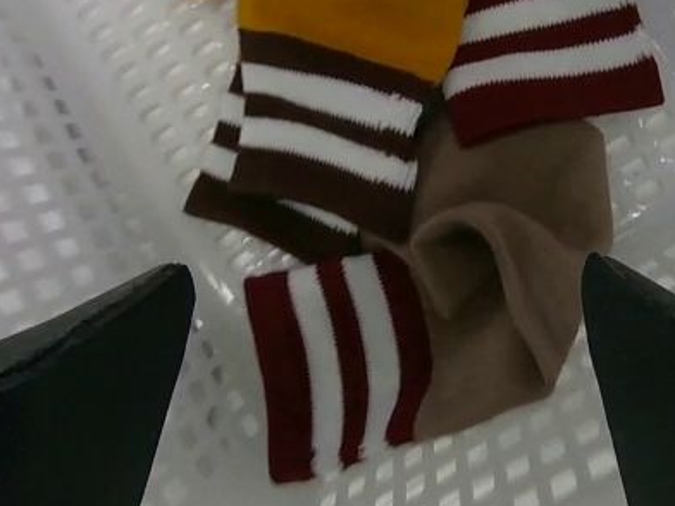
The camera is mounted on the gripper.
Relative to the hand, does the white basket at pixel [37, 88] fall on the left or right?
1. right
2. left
2

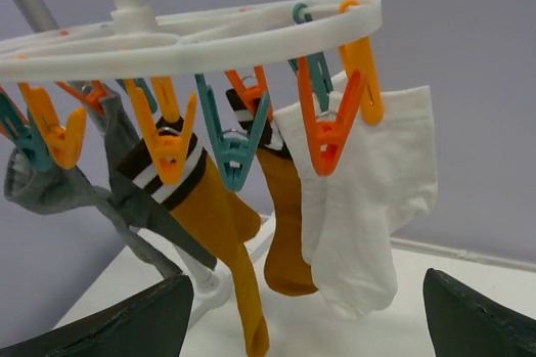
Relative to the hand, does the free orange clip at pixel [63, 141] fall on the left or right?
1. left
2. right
1

